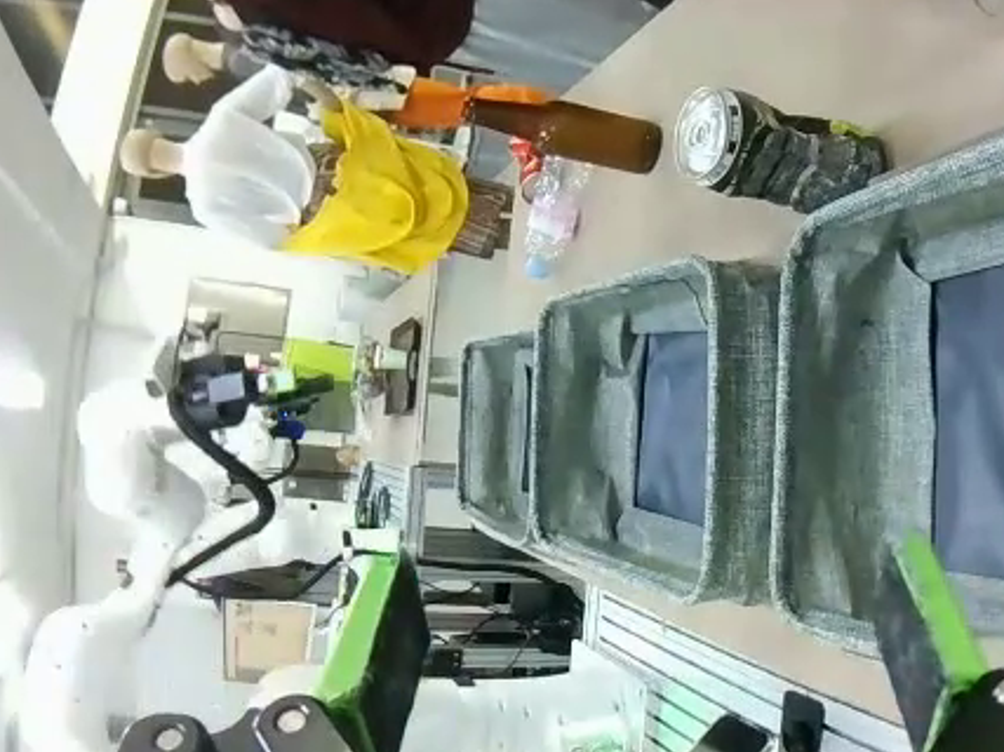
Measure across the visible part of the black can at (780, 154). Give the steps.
Real size ≈ 5.2 cm
Edge pixels: (766, 201), (792, 116)
Size in the image = √((792 - 766)² + (201 - 116)²) = 89 px
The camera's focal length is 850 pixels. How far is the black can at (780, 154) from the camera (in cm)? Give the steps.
Depth = focal length · real size / size in the image = 850 · 5.2 / 89 = 49.7 cm
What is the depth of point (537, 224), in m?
0.984
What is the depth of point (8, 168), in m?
3.099
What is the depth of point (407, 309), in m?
2.675
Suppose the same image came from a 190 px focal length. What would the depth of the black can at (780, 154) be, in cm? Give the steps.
Depth = focal length · real size / size in the image = 190 · 5.2 / 89 = 11.1 cm
